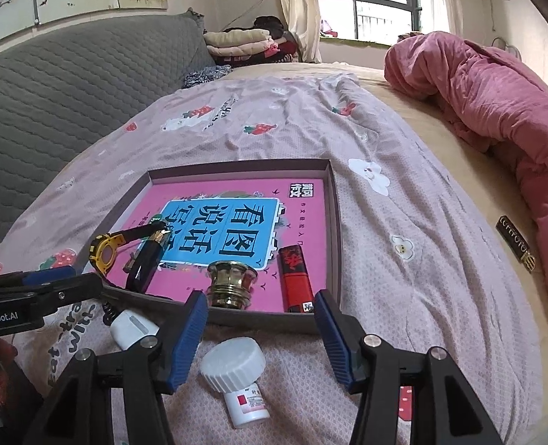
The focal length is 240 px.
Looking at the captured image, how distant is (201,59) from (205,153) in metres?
1.409

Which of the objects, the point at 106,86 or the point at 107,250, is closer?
the point at 107,250

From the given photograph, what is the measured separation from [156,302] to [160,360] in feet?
0.433

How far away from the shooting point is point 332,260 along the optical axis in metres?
0.219

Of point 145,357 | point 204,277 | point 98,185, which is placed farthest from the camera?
point 98,185

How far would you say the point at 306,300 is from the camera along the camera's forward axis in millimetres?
182

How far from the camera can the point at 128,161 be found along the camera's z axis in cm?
46.5

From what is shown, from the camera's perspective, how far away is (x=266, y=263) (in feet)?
0.753

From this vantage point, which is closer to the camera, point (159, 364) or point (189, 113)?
point (159, 364)

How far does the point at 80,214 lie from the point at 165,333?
40.9cm

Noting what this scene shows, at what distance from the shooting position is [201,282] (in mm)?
219

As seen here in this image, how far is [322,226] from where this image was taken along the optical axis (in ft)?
0.851

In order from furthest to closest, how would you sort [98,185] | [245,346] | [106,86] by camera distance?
[106,86], [98,185], [245,346]

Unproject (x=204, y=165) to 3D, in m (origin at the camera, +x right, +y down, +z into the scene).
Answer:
(-0.107, -0.089, 0.350)

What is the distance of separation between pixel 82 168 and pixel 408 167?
75.4 cm

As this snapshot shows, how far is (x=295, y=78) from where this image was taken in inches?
33.11

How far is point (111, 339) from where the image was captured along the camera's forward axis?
0.181 m

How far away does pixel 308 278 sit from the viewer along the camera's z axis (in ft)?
0.655

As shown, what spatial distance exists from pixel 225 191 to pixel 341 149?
0.718ft

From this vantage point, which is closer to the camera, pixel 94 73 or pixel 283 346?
pixel 283 346

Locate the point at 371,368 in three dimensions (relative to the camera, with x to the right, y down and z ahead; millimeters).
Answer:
(32, 46, 60)

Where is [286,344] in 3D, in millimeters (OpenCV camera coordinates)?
(12, 100, 176)

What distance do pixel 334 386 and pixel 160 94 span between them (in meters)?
1.331
